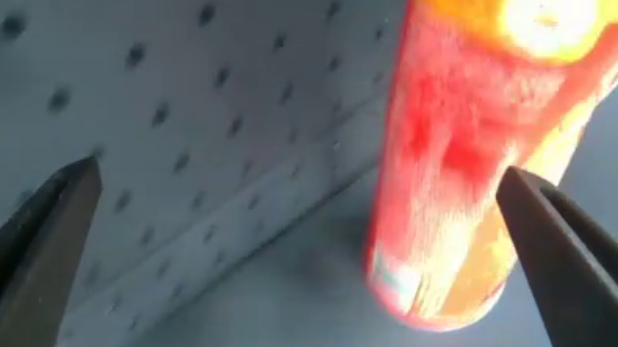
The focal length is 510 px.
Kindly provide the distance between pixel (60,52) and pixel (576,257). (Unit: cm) 12.7 cm
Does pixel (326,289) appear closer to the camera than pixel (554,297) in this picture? no
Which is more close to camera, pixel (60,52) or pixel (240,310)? pixel (60,52)
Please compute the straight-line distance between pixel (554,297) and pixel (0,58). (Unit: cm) 13.5 cm
